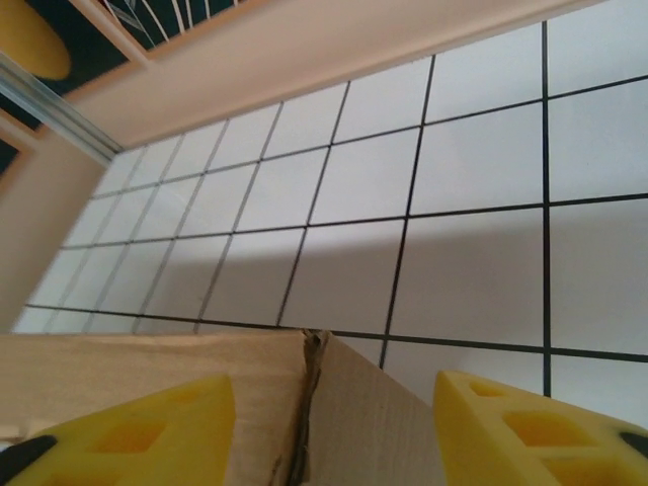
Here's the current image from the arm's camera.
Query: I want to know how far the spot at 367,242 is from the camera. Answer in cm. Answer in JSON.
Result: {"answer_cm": 33.2}
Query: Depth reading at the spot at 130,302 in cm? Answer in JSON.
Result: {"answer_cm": 46.9}
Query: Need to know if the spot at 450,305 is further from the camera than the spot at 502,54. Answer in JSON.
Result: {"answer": false}
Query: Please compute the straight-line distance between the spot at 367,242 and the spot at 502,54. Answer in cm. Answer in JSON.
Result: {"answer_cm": 21.3}
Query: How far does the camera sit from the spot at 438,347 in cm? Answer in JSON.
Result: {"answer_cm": 25.8}
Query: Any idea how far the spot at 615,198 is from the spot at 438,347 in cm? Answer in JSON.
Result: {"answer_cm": 14.4}
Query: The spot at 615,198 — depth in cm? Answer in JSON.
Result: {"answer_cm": 24.7}
